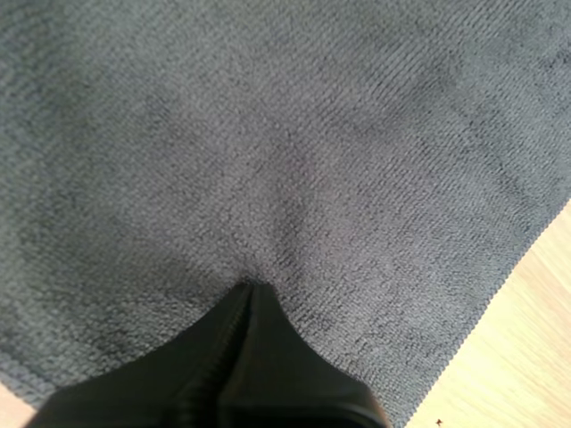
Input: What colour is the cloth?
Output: Dark grey
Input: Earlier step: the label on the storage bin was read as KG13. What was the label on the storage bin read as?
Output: The storage bin's label was read as KG13.
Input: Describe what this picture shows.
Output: A soft, textured cloth is spread over a light wooden surface, with the dark tip of a gripper at the bottom edge.
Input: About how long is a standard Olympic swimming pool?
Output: 50 metres
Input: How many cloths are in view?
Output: Just one
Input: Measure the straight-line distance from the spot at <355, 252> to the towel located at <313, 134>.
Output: 1.8 in
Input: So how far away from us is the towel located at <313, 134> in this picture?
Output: 4.8 in
